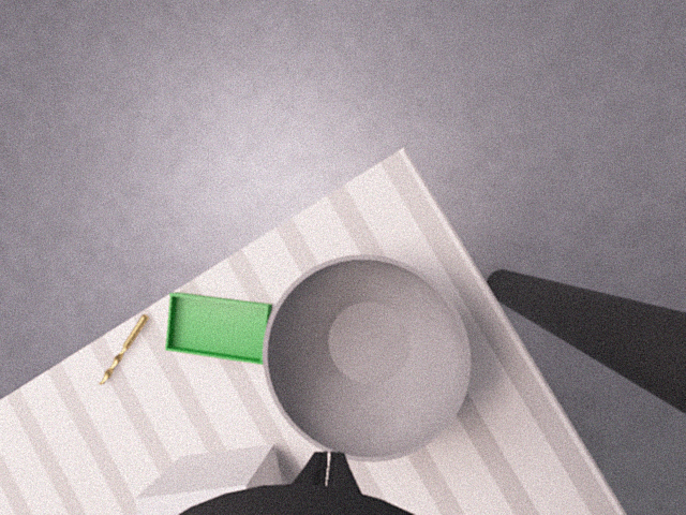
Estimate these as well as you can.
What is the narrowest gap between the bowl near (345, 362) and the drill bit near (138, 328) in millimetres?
114 mm
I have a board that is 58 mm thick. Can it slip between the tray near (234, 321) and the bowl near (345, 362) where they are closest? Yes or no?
no
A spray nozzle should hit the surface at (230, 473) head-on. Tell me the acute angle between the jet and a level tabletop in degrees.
0°
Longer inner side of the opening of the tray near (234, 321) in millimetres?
71 mm
